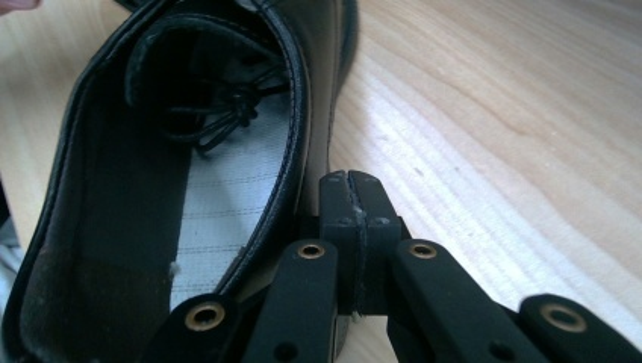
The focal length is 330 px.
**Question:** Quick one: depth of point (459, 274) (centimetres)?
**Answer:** 6.4 centimetres

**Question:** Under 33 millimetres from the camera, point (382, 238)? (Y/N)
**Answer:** N

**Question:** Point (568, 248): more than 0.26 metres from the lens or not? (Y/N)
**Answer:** N

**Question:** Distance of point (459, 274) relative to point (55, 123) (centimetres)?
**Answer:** 28.1 centimetres

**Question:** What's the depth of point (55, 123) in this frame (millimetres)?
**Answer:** 233 millimetres

